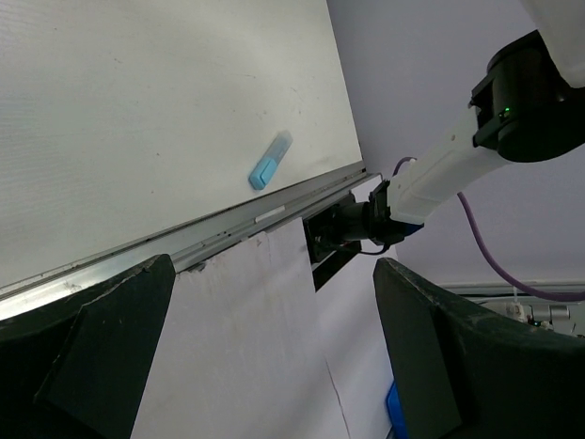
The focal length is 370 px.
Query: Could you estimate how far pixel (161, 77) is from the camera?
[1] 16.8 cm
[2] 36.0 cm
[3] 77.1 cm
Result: [2]
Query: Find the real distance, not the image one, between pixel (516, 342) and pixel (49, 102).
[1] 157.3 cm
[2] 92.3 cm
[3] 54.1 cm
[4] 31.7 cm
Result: [4]
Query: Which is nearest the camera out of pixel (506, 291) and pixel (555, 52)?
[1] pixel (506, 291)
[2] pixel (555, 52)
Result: [2]
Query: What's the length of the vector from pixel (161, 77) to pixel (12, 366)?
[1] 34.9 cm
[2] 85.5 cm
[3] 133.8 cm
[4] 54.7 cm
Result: [1]
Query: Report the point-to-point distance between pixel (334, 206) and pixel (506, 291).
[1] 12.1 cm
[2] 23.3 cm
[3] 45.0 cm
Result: [3]
